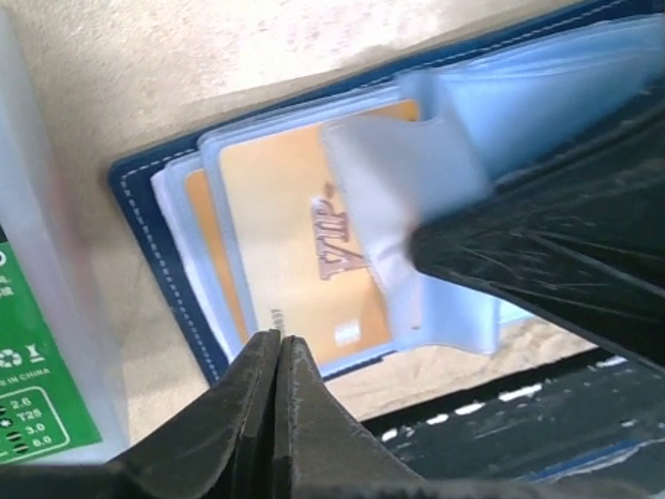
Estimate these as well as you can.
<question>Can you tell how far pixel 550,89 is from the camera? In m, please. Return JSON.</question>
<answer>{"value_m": 0.170}</answer>
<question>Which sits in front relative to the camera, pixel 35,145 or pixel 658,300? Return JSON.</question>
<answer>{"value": "pixel 35,145"}</answer>
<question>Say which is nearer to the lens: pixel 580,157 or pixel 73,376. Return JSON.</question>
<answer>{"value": "pixel 73,376"}</answer>
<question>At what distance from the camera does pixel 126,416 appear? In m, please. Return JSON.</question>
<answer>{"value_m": 0.162}</answer>
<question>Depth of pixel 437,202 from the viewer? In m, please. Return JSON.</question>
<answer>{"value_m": 0.181}</answer>
